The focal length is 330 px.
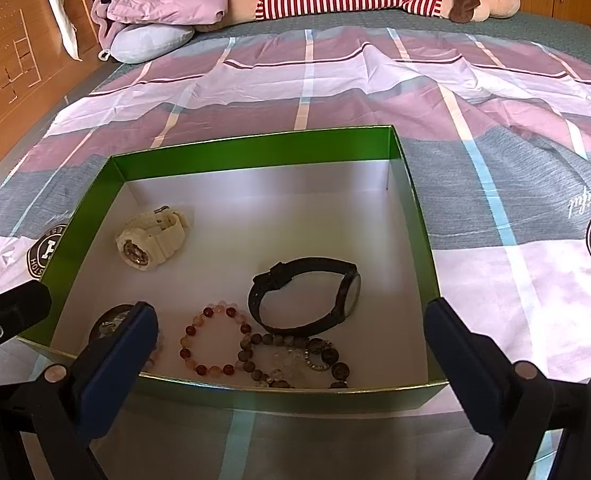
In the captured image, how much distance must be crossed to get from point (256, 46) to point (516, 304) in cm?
66.9

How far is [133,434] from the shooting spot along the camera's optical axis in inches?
7.28

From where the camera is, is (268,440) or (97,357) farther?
(268,440)

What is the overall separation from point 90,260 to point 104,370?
232 mm

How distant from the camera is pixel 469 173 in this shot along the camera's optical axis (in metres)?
0.300

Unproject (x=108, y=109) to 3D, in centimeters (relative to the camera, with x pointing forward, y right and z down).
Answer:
(54.1, -37.6, -25.4)

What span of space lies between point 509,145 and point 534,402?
33.1 cm

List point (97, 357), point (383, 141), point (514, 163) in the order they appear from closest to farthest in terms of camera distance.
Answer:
point (97, 357)
point (383, 141)
point (514, 163)

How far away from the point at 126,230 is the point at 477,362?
270 millimetres

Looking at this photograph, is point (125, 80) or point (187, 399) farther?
point (125, 80)

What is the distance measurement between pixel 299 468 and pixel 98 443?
0.150m

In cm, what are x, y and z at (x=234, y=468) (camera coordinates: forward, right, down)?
(16.9, -3.8, 14.7)

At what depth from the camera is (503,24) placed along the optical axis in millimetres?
652

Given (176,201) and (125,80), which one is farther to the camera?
(125,80)

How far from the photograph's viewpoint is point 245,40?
0.662 meters

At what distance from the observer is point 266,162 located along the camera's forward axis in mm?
282

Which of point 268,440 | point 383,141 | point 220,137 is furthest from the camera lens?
point 220,137

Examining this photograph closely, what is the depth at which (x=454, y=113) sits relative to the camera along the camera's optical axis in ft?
1.132

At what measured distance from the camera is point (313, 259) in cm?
23.5

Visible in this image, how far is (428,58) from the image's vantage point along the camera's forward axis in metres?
0.492

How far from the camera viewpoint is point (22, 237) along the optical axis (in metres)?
0.333

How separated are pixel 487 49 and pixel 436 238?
0.545m

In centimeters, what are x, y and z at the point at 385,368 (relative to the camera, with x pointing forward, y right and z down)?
(19.9, 5.8, 8.5)
